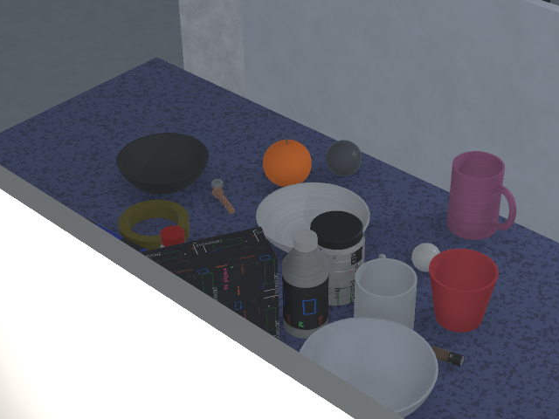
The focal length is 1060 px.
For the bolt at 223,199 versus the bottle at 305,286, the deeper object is the bolt.
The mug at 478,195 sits 4.9 ft from the camera.
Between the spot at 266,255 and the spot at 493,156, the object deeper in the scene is the spot at 493,156.
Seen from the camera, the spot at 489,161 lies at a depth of 5.0 ft.
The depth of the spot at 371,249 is 5.0 ft.
